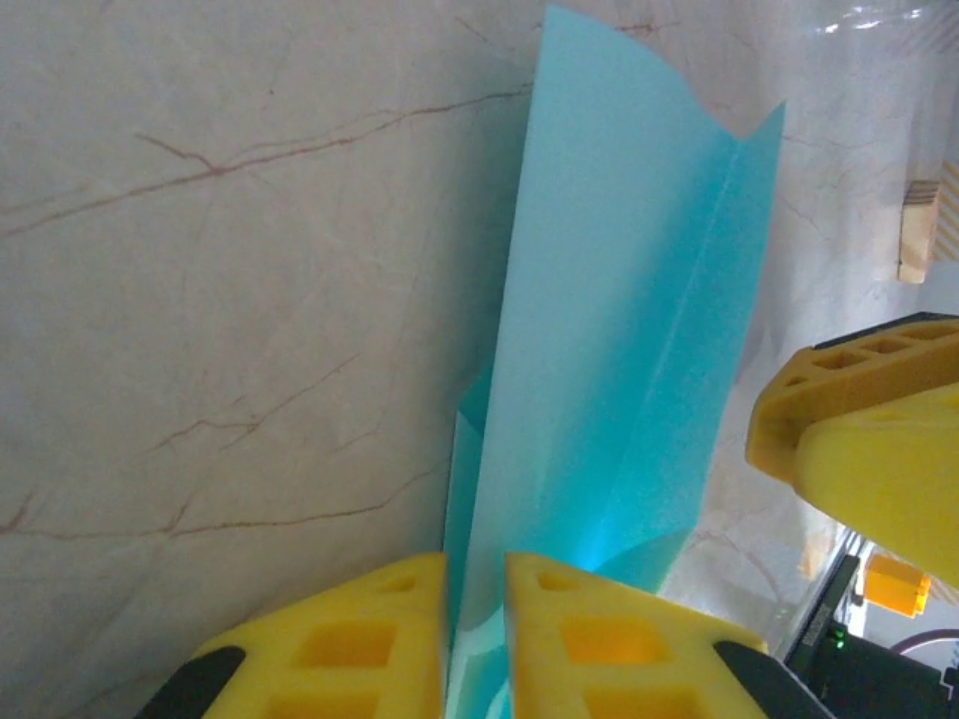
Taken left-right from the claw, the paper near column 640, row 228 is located 3.2 cm right.
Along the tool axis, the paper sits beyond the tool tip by 4.4 cm.
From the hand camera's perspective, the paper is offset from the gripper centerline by 4.6 cm up.
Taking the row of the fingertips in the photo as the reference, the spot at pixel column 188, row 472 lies above it.
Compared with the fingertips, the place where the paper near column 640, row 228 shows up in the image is higher.
